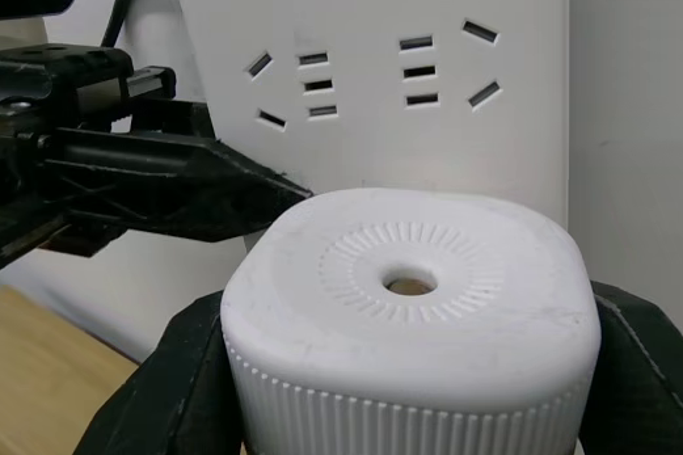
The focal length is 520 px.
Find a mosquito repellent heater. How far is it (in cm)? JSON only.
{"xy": [409, 335], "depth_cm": 6.8}
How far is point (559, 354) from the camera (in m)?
0.07
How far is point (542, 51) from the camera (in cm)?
10.2
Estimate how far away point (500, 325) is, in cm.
7.0
